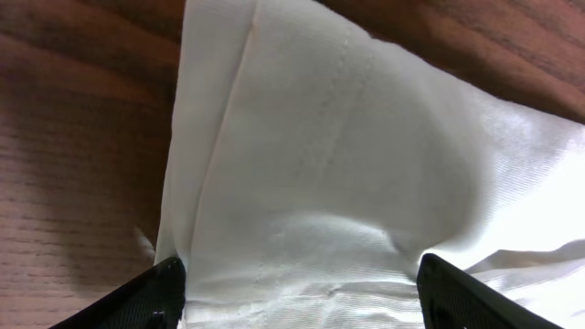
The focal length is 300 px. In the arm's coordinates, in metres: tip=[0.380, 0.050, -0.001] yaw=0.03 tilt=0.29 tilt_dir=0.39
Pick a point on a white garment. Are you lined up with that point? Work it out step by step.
White garment: pixel (354, 164)
Spot straight below the gripper: (288, 260)
Offset right in the image: about 0.020 m
Offset up in the image: about 0.032 m
Image right, in the arm's axes = (cos(yaw), sin(yaw)) = (cos(0.03), sin(0.03)) = (1.000, 0.030)
Image up, in the arm's axes = (-sin(yaw), cos(yaw)) = (-0.030, 1.000)
Move = offset right * image right + offset up * image up = 0.020 * (1.000, 0.030) + 0.032 * (-0.030, 1.000) = (0.019, 0.033) m
Goal = tip + move = (0.380, 0.050) + (0.019, 0.033) = (0.399, 0.083) m
Distance to move = sqrt(0.019^2 + 0.033^2) = 0.038 m
Lined up (within 0.02 m)? 0.038 >= 0.02, so no
